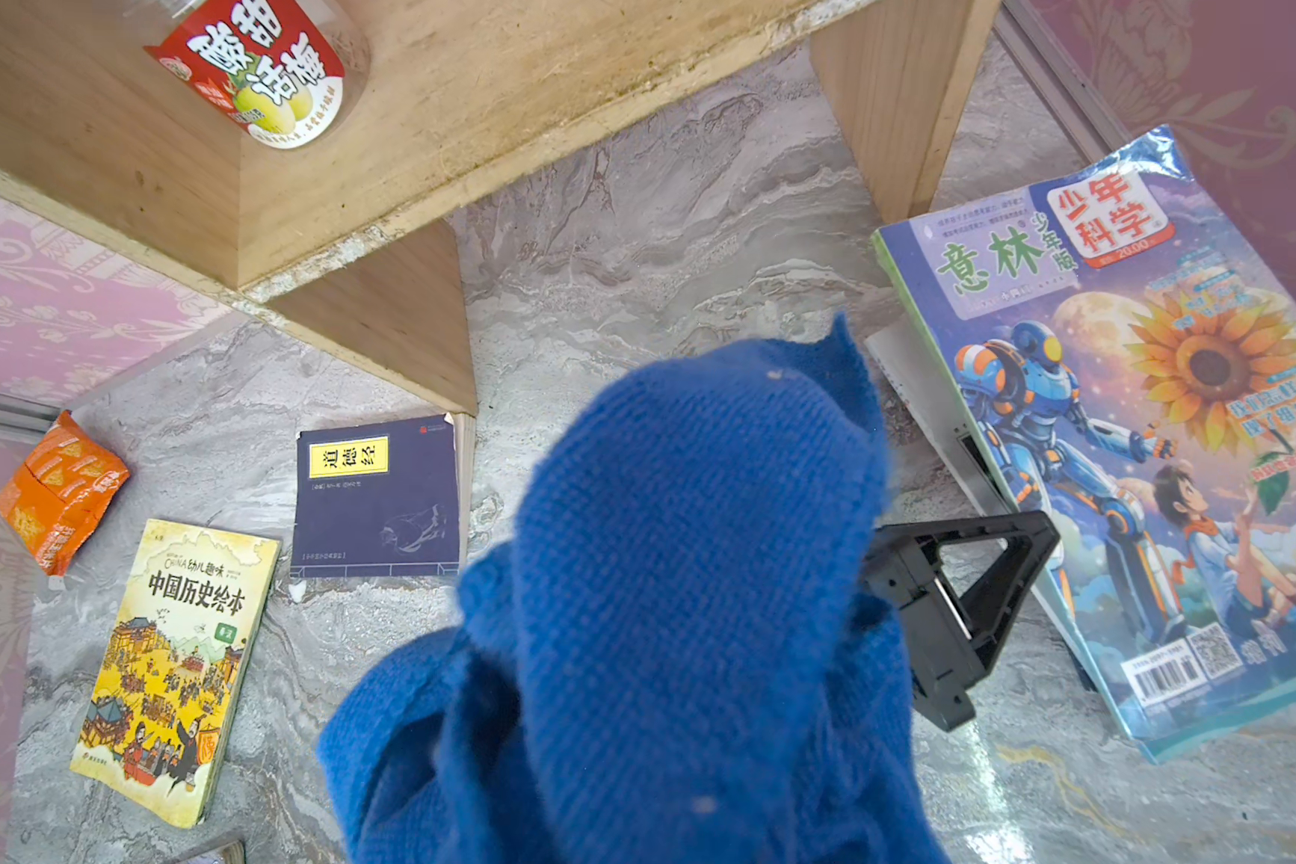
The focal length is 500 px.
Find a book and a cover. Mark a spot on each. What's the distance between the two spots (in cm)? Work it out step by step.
Book: pixel (161, 708), depth ≈ 48.1 cm
Cover: pixel (375, 518), depth ≈ 46.0 cm
Gap across the image ≈ 27.7 cm
Depth gap = 48.1 − 46.0 = 2.1 cm
Straight-line distance = √(gap across the image² + depth gap²) = √(27.7² + 2.1²) = 27.8 cm
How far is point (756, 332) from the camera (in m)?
0.414
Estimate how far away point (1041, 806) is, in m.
0.292
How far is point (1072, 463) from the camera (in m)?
0.279
